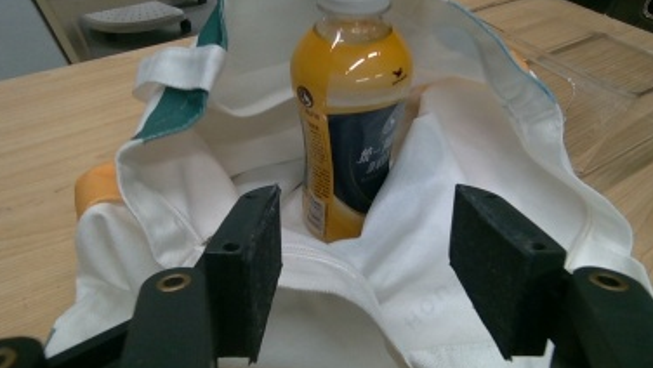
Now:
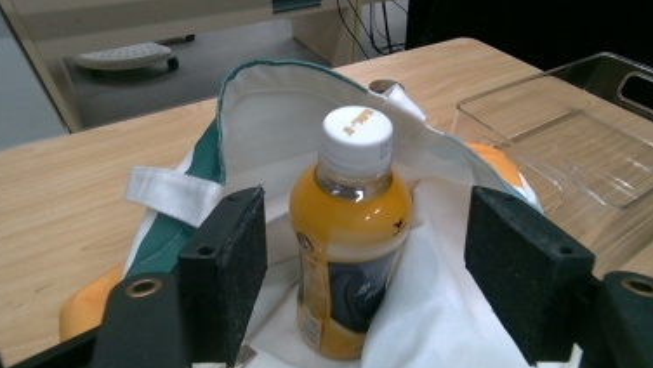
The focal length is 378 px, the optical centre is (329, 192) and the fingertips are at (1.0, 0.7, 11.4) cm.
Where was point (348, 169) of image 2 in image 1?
[345, 4]
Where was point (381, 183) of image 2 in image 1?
[380, 29]
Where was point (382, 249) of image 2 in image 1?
[382, 97]
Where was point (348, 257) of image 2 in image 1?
[347, 107]
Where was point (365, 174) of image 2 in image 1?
[363, 11]
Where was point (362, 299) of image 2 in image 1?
[364, 170]
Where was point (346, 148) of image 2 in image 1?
out of view
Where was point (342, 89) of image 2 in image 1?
out of view
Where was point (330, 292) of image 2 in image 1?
[332, 158]
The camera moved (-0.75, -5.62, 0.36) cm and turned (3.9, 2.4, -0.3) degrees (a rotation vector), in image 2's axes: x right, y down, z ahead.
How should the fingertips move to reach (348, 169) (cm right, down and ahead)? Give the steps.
Match in image 1: (345, 4)
Lens distortion: small
Corrected for the turn = (345, 4) rotated by (-3.9, -2.4, 0.3) degrees = (330, 35)
Parallax in y = 35 − 169 = -134 px
Pixels from centre = 35 − 192 = -157 px
Depth = (focal length × move down − pixels from centre × move ahead) ÷ parallax = (378 × (-5.62) − (-157) × 0.36) ÷ (-134) = (-2124.36 − (-56.52)) ÷ (-134) = -2067.84 ÷ (-134) = 15.4 cm
Right of the camera = (x − centre x) × depth ÷ focal length = (348 − 329) × 15.4 ÷ 378 = 0.8 cm
Down from the camera = (y − centre y) × depth ÷ focal length = (169 − 192) × 15.4 ÷ 378 = -0.9 cm
Offset = (right, down, depth) − fingertips = (0.8, -0.9, 15.4) − (1.0, 0.7, 11.4) = (-0.2, -1.6, 4.0) cm
Is that point where the fingertips would close? no
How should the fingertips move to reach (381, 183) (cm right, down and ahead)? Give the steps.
Match in image 1: (380, 29)
Lens distortion: small
Corrected for the turn = (380, 29) rotated by (-3.9, -2.4, 0.3) degrees = (364, 60)
Parallax in y = 60 − 183 = -123 px
Pixels from centre = 60 − 192 = -132 px
Depth = (focal length × move down − pixels from centre × move ahead) ÷ parallax = (378 × (-5.62) − (-132) × 0.36) ÷ (-123) = (-2124.36 − (-47.52)) ÷ (-123) = -2076.84 ÷ (-123) = 16.9 cm
Right of the camera = (x − centre x) × depth ÷ focal length = (381 − 329) × 16.9 ÷ 378 = 2.3 cm
Down from the camera = (y − centre y) × depth ÷ focal length = (183 − 192) × 16.9 ÷ 378 = -0.4 cm
Offset = (right, down, depth) − fingertips = (2.3, -0.4, 16.9) − (1.0, 0.7, 11.4) = (1.3, -1.1, 5.5) cm
Is that point where the fingertips would close? no
